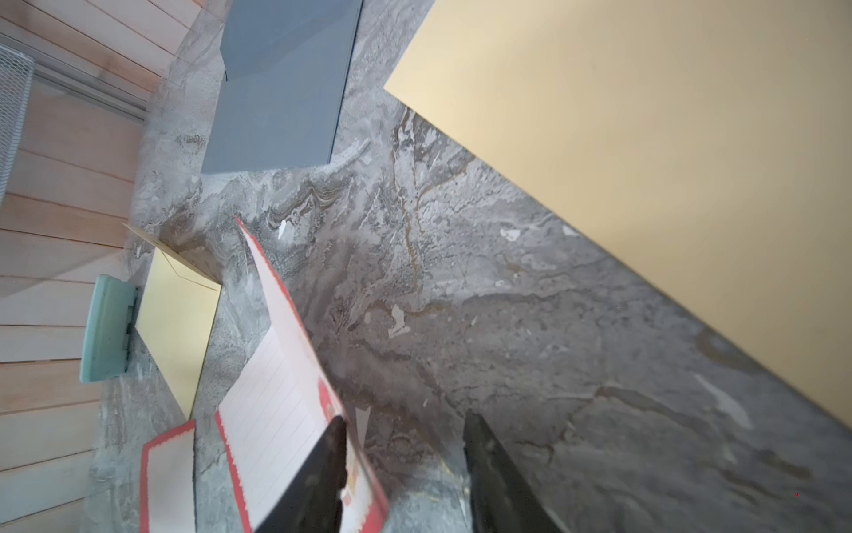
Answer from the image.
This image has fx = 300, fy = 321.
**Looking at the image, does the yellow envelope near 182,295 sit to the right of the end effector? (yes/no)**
No.

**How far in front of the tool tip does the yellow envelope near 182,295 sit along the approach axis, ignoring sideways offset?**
Something like 0.196 m.

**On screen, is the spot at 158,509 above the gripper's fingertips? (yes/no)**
No.

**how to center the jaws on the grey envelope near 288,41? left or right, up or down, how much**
Roughly 0.102 m to the left and 0.131 m up.

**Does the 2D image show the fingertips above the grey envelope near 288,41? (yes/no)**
No.

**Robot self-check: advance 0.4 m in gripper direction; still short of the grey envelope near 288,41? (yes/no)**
No.

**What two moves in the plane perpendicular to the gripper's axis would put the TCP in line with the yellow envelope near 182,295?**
The alignment correction needed for the yellow envelope near 182,295 in the gripper frame is 0.236 m to the left and 0.076 m down.

